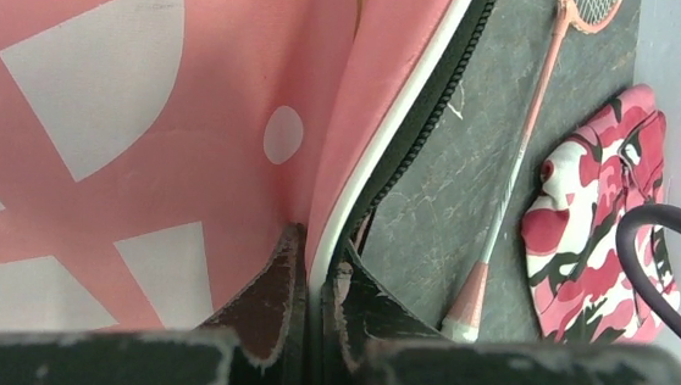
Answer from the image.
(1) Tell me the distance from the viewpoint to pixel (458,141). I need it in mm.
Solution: around 343 millimetres
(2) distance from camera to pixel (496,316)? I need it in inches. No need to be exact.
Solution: around 17 inches
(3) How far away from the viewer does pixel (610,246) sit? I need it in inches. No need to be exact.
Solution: around 20 inches
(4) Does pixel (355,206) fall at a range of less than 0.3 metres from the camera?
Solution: yes
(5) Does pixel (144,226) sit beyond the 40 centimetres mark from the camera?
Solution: no
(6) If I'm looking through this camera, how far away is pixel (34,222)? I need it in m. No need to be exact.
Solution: around 0.17 metres
